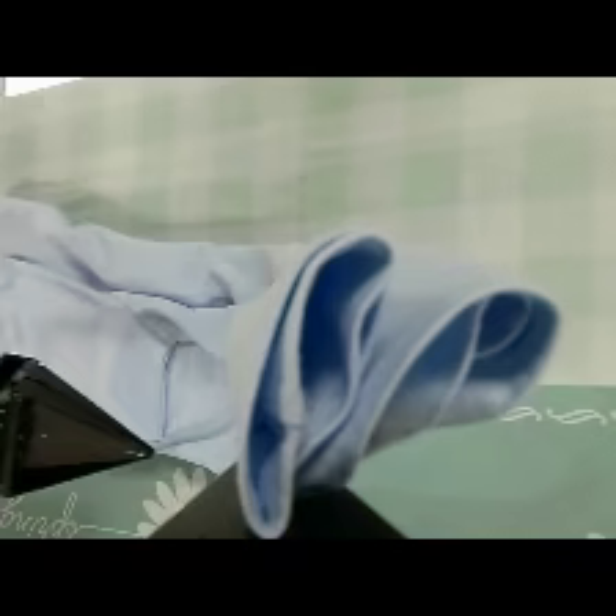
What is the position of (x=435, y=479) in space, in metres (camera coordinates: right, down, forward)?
(0.110, 0.089, 0.410)

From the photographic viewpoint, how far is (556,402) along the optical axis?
38.3 cm

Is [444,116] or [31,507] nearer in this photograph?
[444,116]

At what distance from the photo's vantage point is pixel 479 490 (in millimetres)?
398

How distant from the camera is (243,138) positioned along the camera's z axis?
50.3cm

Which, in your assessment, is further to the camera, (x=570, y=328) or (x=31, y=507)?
(x=31, y=507)

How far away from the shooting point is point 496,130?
0.41 meters

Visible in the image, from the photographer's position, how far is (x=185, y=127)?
20.85 inches

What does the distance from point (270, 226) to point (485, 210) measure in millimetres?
157

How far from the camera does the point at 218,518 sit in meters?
0.14

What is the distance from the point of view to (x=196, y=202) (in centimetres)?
51.7

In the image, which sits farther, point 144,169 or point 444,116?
point 144,169

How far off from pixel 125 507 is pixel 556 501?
32.4 cm

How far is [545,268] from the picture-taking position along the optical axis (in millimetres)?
392

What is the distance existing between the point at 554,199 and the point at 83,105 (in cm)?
41.7

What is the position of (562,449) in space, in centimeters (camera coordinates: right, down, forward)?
(17.7, 6.4, 38.0)

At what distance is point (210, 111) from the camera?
52.0 centimetres

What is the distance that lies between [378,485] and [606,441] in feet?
0.46

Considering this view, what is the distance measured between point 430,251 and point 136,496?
0.981ft

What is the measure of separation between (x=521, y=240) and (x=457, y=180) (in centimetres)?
6.0

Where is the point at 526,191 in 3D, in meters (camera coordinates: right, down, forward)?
(0.165, -0.097, 0.402)
